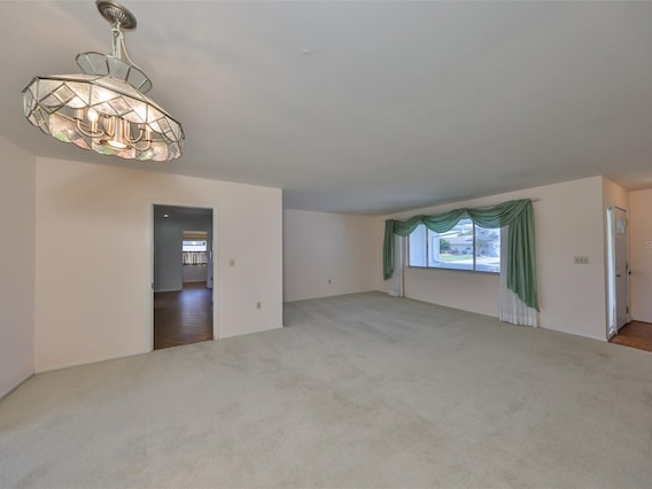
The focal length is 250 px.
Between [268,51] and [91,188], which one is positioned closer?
[268,51]

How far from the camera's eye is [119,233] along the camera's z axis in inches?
118

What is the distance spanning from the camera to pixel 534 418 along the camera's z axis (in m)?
1.97

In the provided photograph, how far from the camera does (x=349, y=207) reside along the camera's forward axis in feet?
19.5

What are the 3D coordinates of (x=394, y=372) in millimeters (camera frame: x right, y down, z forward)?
(718, 1360, 2675)

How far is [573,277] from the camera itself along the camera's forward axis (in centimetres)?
383

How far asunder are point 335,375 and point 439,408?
0.97m

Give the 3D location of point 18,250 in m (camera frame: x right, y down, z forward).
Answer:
(-3.01, 0.06, 2.36)

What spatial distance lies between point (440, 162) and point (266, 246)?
2731mm

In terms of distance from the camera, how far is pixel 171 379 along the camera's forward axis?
8.15 feet

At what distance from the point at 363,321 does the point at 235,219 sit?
2783 millimetres

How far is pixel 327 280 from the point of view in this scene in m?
6.79

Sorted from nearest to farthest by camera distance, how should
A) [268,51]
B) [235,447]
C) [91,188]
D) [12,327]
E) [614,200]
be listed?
[268,51] < [235,447] < [12,327] < [91,188] < [614,200]

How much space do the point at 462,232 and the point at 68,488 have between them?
633cm

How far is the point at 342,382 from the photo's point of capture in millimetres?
2465

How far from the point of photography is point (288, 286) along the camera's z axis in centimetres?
620

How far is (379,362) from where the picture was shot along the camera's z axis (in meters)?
2.92

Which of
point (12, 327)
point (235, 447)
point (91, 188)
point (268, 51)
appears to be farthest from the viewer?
point (91, 188)

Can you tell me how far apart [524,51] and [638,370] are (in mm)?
3555

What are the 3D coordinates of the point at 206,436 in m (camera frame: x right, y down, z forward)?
(-0.85, 1.36, 1.74)

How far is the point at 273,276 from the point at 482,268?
417cm

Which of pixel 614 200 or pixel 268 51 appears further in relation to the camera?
pixel 614 200
